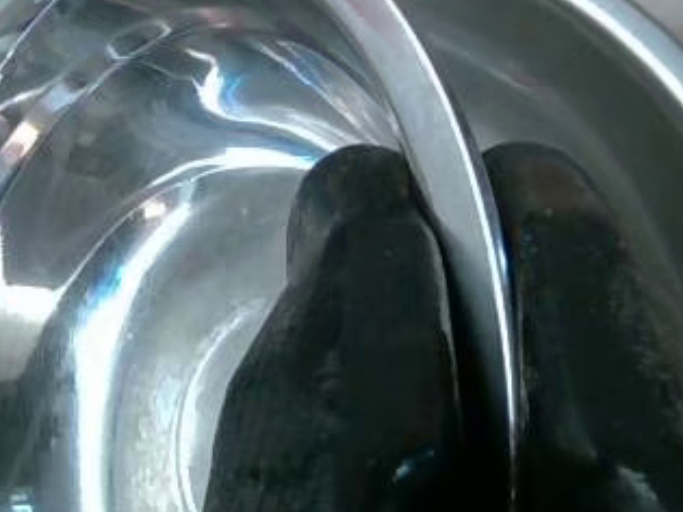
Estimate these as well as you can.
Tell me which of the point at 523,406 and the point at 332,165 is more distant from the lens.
The point at 332,165, it's more distant.
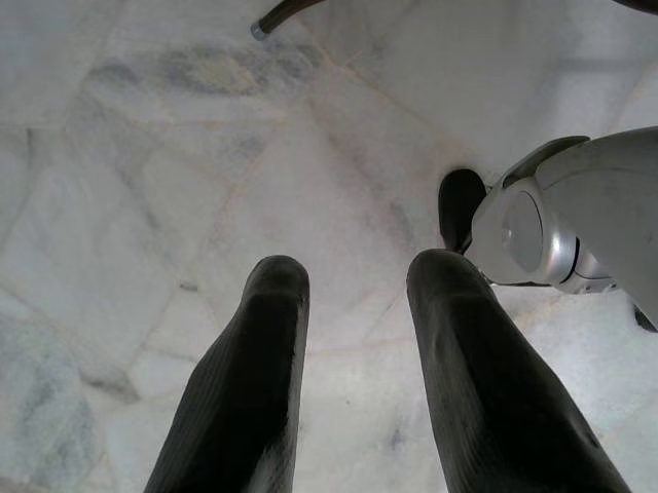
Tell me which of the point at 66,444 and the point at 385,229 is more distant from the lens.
The point at 66,444, it's more distant.
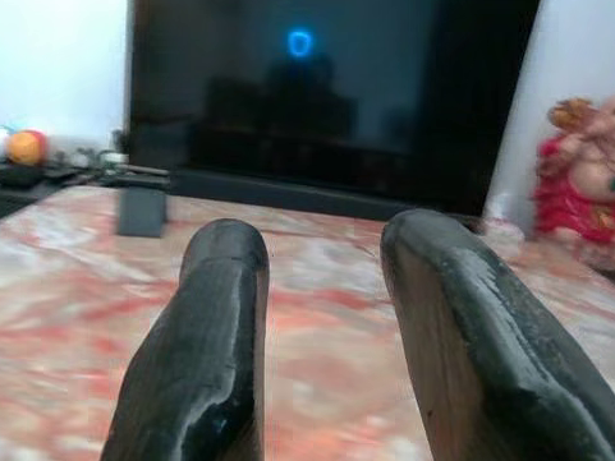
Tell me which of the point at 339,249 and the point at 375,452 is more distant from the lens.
The point at 339,249, it's more distant.
